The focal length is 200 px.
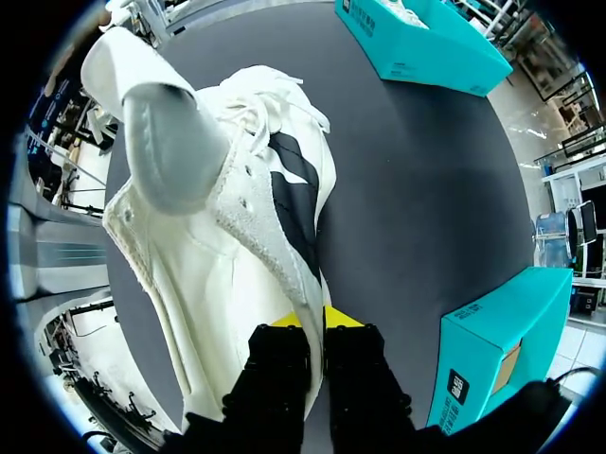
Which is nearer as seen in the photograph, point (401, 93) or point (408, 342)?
point (408, 342)

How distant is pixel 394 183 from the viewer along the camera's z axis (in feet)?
0.855

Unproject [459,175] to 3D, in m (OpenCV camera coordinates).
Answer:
(0.238, -0.096, 0.262)

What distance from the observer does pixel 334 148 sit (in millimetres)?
262

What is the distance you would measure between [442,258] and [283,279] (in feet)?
0.859

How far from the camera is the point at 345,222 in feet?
0.846

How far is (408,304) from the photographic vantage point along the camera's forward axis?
0.252 meters

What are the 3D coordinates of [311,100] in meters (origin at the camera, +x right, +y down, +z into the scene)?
(-0.011, -0.212, 0.269)

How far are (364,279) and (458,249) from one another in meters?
0.164

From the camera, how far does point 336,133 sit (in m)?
0.264

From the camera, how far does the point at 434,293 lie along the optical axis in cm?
25.2

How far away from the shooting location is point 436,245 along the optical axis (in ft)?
0.840

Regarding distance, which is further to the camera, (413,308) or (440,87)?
(440,87)

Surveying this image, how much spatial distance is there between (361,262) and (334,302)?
0.063 meters

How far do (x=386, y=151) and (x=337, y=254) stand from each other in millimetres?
166

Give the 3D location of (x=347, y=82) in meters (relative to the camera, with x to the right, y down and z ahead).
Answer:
(0.051, -0.260, 0.271)

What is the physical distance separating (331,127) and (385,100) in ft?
0.379

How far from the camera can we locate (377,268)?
0.836 ft

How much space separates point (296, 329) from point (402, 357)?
0.261 m

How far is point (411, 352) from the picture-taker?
0.812ft
